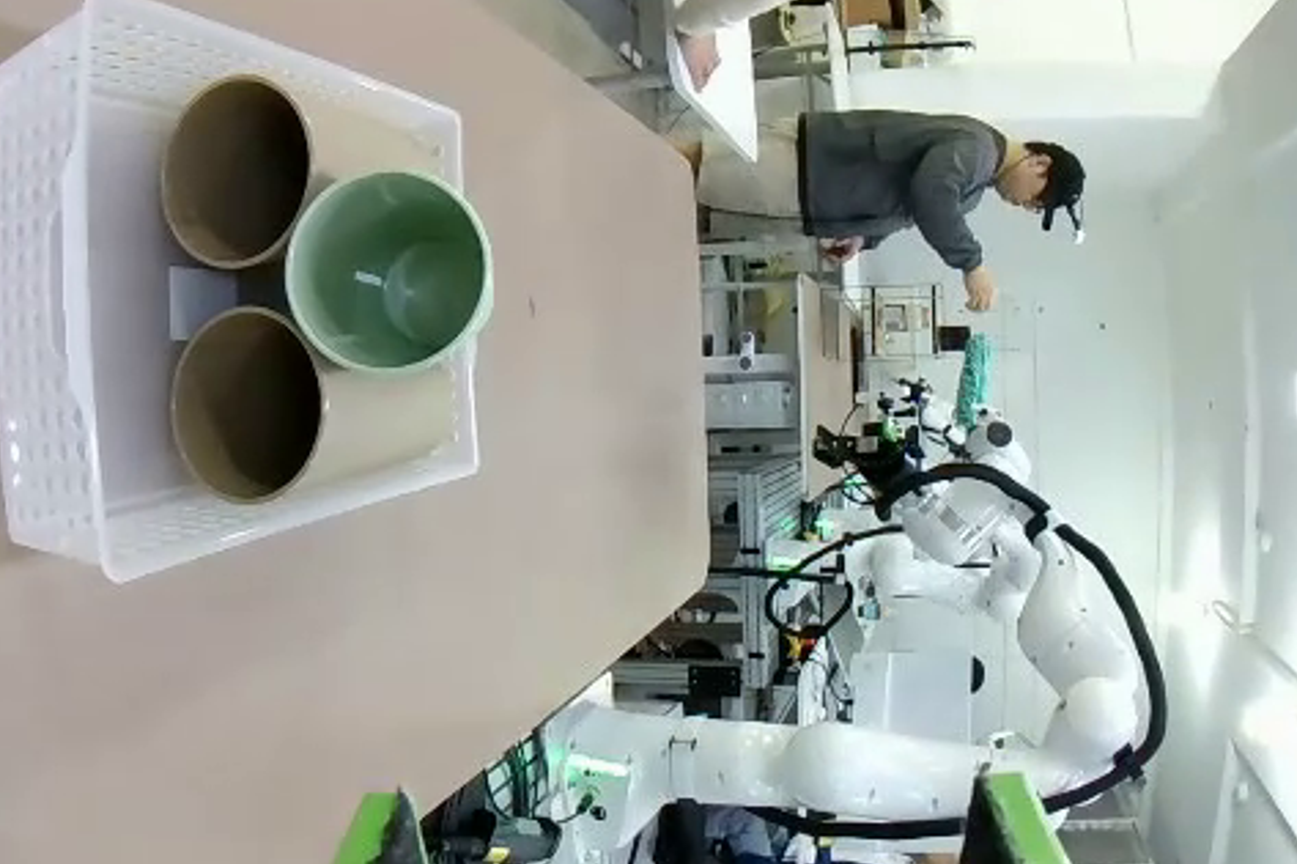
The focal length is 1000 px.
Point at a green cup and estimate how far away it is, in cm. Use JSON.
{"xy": [390, 275], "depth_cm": 44.5}
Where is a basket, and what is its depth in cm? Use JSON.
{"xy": [53, 352], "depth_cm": 29.8}
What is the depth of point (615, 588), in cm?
99.5
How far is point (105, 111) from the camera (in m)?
0.365
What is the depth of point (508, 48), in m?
0.752
